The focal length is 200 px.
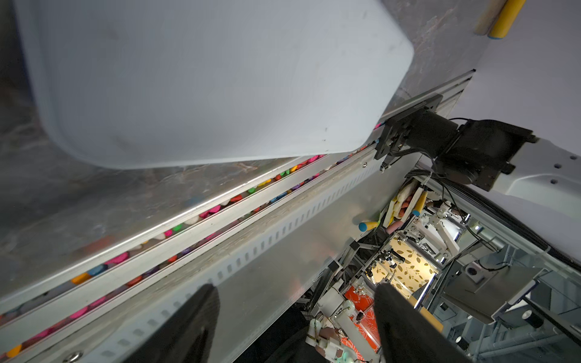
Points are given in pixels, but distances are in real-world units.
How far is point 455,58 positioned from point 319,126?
0.349 m

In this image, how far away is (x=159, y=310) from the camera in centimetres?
18.5

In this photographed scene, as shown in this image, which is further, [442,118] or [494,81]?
[494,81]

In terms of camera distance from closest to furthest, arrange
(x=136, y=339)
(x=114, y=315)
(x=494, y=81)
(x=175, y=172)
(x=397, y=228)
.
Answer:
(x=175, y=172), (x=114, y=315), (x=136, y=339), (x=494, y=81), (x=397, y=228)

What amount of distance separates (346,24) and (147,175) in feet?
0.400

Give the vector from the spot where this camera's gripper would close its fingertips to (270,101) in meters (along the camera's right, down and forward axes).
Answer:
(-0.011, -0.085, 0.002)

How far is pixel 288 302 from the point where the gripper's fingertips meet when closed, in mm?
554

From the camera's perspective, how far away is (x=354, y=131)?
0.557ft

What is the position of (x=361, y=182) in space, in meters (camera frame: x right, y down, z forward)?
(0.127, 0.005, 0.375)

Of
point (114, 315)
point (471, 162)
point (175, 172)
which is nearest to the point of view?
point (175, 172)

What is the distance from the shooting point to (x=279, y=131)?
113mm

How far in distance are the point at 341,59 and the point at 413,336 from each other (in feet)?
0.388

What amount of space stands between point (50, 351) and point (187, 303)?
138mm

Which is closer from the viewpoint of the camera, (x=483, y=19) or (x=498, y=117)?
(x=483, y=19)

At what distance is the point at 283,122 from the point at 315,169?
12.6 centimetres

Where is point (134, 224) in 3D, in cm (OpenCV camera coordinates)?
(-9.1, 2.5, 11.7)

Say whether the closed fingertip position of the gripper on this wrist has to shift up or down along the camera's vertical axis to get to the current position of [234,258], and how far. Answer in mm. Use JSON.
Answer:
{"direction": "down", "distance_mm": 29}

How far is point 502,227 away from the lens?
1.732 ft

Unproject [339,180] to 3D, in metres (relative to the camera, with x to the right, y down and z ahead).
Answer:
(0.068, 0.001, 0.294)

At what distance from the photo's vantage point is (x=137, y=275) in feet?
0.472

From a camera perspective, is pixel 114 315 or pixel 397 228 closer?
pixel 114 315

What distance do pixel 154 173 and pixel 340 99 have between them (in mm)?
116

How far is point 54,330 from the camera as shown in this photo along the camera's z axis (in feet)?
0.412

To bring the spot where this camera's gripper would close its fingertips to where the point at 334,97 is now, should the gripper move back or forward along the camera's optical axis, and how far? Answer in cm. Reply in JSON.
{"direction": "forward", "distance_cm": 3.1}

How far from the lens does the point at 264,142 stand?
111 millimetres

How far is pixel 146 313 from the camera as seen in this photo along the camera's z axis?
0.175 meters

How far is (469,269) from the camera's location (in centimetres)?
71.5
